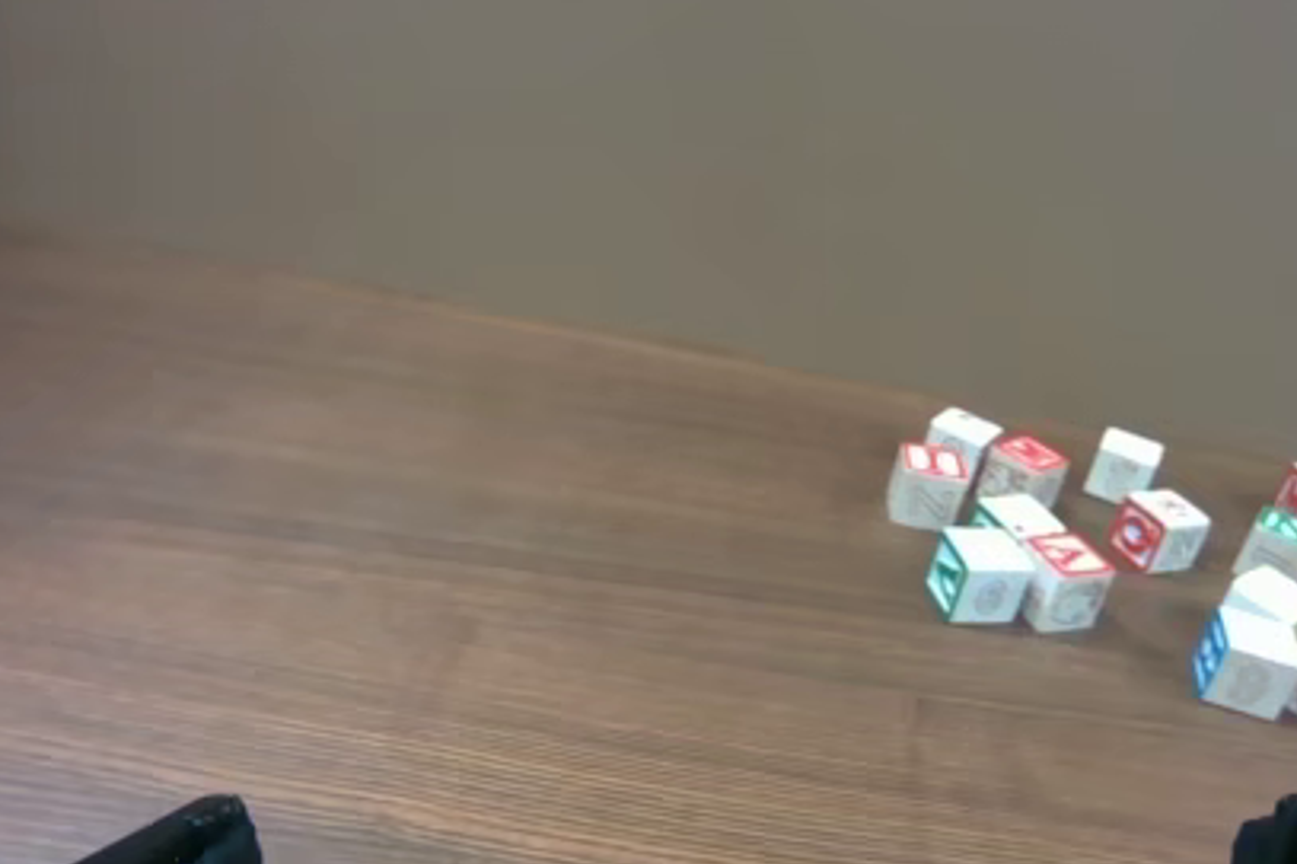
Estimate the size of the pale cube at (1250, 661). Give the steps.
Actual span ≈ 3.7 cm
Edge pixels: (1228, 705), (1270, 622)
Span in the image = √((1270 - 1228)² + (705 - 622)²) = 93 px
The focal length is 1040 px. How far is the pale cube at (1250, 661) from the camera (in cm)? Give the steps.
Depth = focal length · actual span / span in the image = 1040 · 3.7 / 93 = 41.4 cm
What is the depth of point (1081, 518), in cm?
53.5
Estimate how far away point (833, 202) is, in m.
0.582
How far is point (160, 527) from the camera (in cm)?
38.8
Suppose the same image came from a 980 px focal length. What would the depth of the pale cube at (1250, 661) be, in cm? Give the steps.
Depth = focal length · actual span / span in the image = 980 · 3.7 / 93 = 39.0 cm
